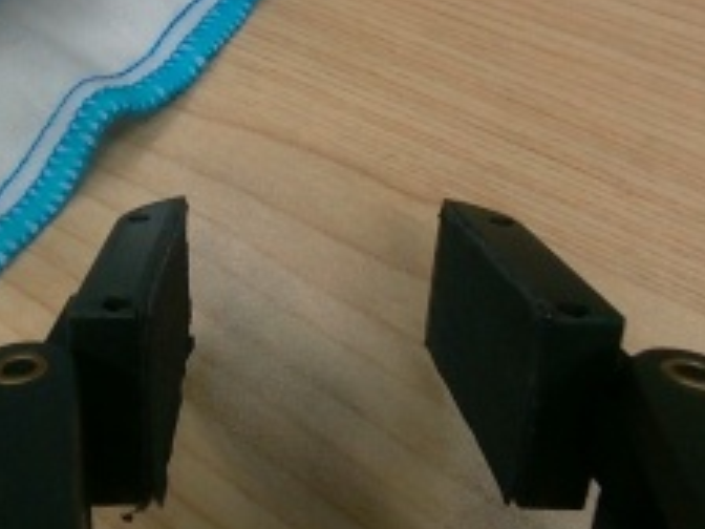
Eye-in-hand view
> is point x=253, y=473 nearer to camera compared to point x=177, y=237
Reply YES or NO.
NO
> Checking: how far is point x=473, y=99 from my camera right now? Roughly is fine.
14 centimetres
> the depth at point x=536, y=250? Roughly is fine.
8 centimetres
